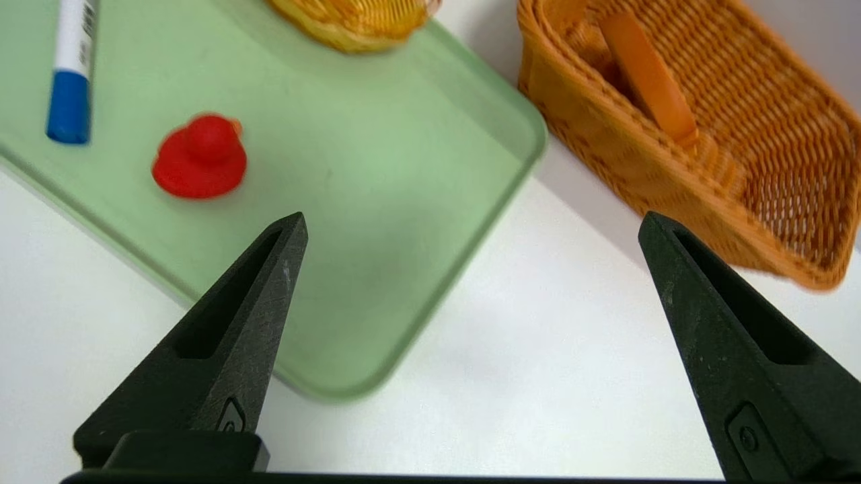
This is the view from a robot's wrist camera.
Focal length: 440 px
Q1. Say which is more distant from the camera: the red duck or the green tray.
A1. When the red duck and the green tray are compared by camera distance, the farther is the green tray.

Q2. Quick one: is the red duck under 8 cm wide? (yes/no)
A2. Yes.

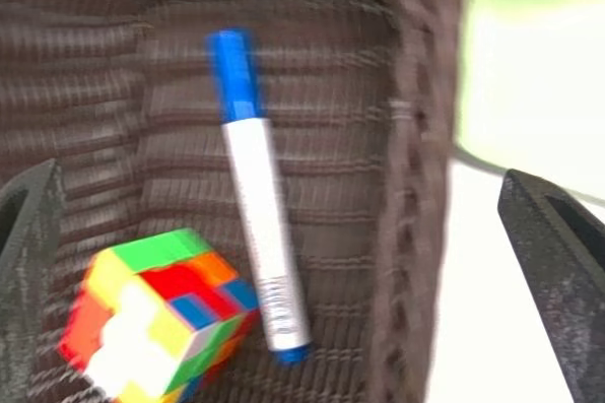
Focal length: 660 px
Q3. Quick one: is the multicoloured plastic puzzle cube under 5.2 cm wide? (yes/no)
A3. No.

